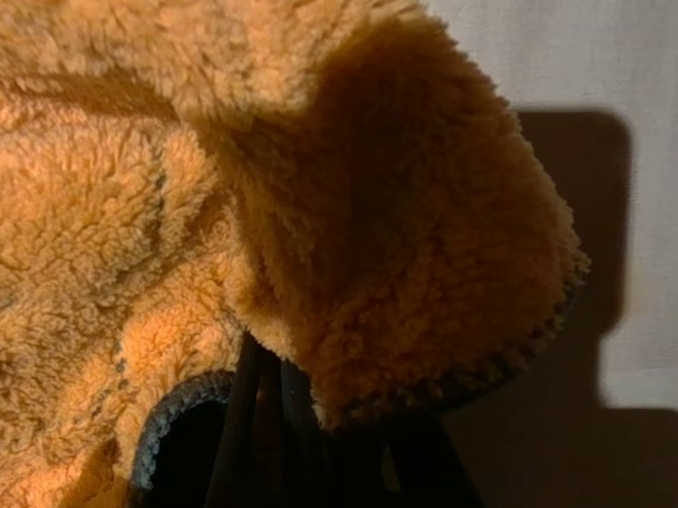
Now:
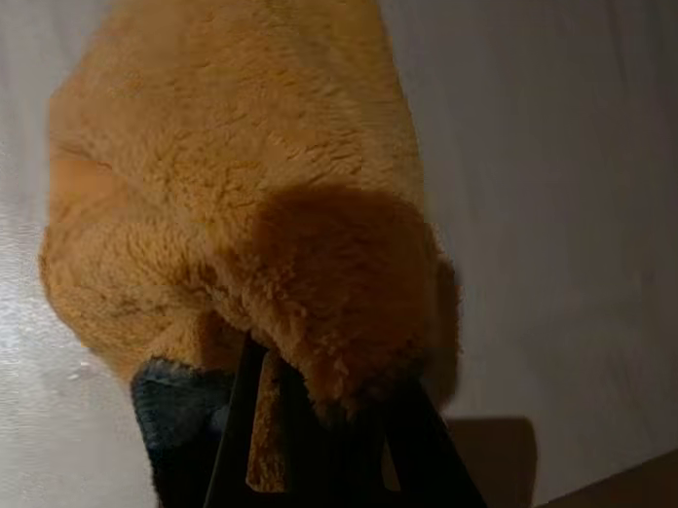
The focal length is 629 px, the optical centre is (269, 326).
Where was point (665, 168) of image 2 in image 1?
out of view
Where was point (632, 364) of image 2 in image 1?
out of view
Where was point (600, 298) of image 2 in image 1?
out of view
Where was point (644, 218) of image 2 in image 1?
out of view
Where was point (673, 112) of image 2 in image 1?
out of view
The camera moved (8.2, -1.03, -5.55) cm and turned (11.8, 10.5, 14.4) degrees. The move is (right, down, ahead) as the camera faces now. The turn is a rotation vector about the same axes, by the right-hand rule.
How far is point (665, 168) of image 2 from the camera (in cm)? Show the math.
In image 1: out of view, so can't triangulate
Depth by eye ≈ 22.5 cm
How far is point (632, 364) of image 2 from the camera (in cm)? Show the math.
In image 1: out of view, so can't triangulate
Depth by eye ≈ 22.3 cm
